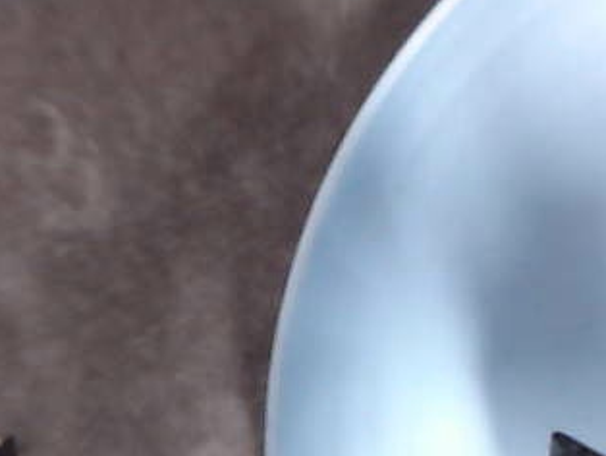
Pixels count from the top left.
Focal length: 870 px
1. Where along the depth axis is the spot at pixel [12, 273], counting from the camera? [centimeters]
15.1 cm
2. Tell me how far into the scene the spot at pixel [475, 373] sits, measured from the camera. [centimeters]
15.0 cm
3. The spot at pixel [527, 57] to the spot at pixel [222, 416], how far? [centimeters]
7.9 cm
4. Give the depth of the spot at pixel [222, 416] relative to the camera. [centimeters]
15.2 cm
